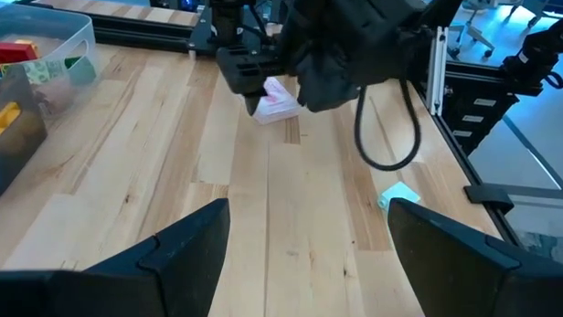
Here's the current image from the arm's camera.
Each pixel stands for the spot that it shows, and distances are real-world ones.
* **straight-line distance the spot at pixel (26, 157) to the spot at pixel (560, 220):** 84.8 inches
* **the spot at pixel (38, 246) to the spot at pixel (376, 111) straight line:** 18.0 inches
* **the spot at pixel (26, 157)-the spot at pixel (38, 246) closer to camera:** the spot at pixel (38, 246)
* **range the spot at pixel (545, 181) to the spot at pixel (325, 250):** 82.8 inches
